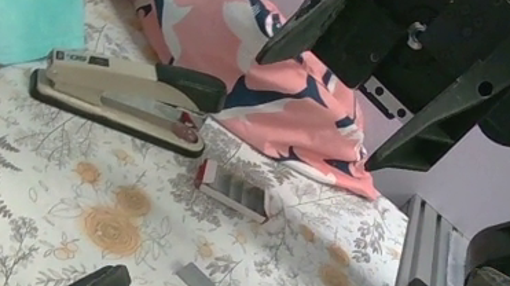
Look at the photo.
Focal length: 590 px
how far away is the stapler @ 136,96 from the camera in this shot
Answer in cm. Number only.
50.1
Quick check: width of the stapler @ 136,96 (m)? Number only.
0.059
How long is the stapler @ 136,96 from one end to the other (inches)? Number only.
5.0
